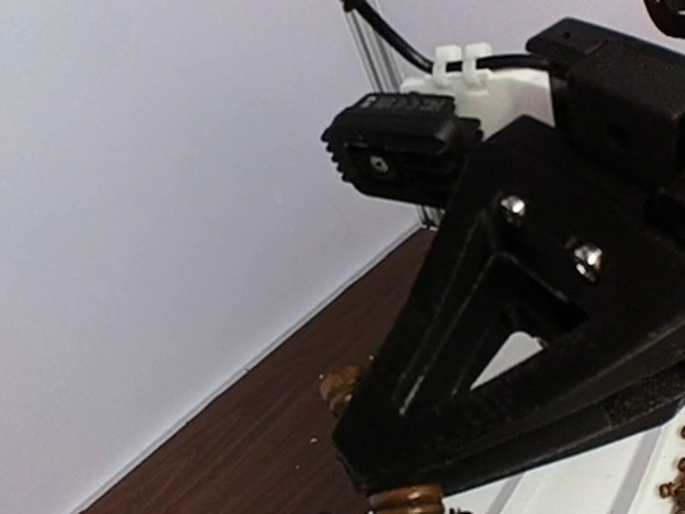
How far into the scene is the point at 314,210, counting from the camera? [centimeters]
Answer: 65.7
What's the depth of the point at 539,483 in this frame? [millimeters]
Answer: 335
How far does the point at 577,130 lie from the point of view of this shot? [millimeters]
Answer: 98
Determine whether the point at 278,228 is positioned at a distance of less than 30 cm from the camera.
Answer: No.
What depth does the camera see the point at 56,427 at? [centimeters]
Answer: 49.9
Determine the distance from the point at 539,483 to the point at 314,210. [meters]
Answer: 0.436
